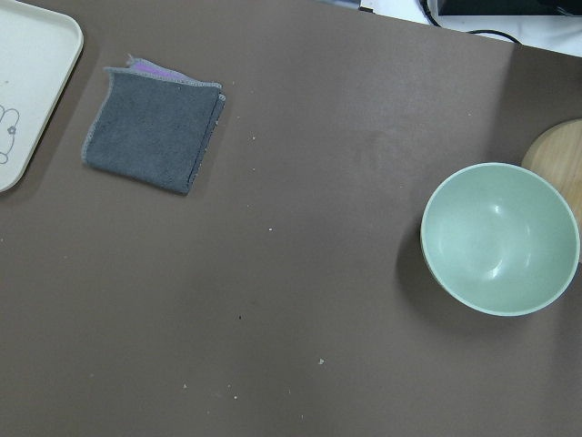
The real-world distance between the point at 169,303 and the point at 97,300 is approximately 7 centimeters.
As far as I can tell, the point at 97,300 is 43 centimeters from the camera.
Looking through the camera, the point at 155,357 is about 41 centimeters away.
